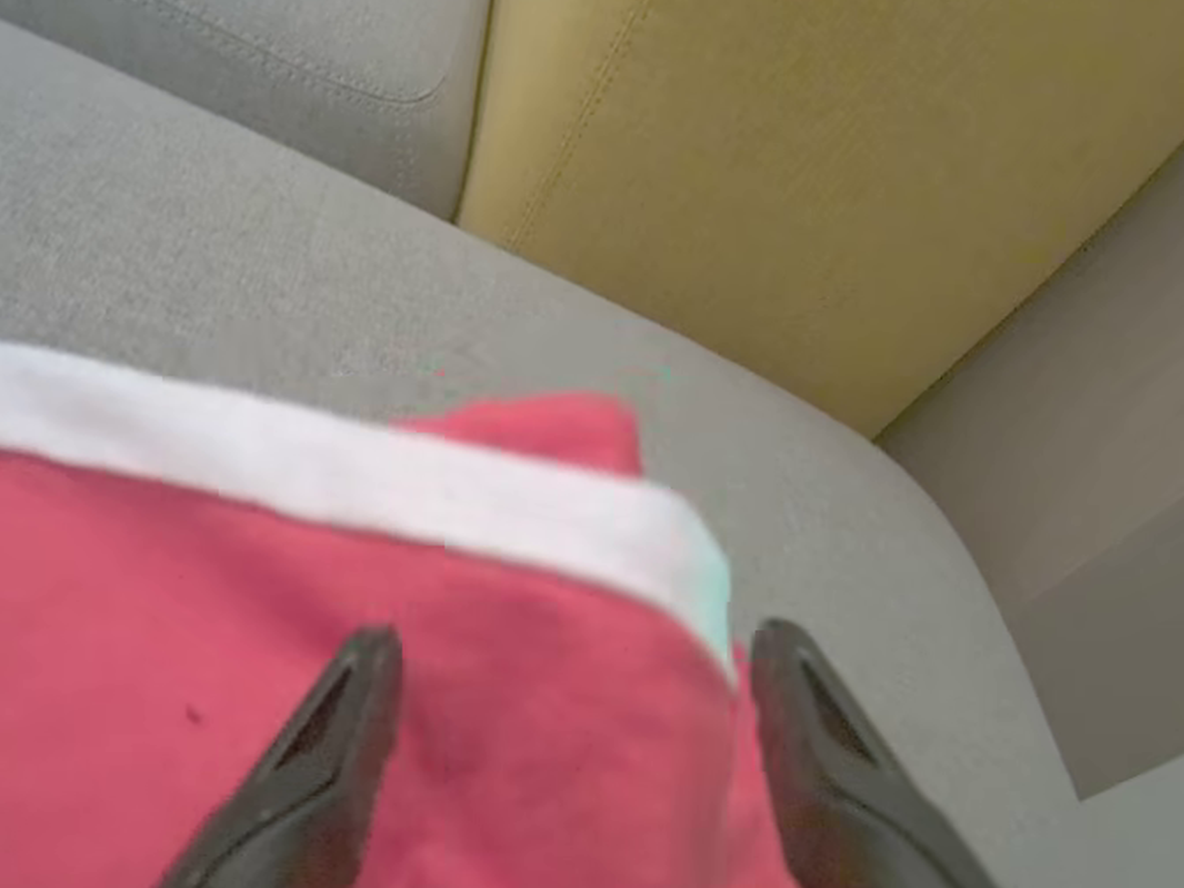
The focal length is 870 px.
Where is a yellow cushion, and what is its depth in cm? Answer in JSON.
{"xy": [851, 76], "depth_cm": 39.5}
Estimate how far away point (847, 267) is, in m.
0.46
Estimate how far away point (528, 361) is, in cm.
33.5
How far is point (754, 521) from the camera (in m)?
0.34
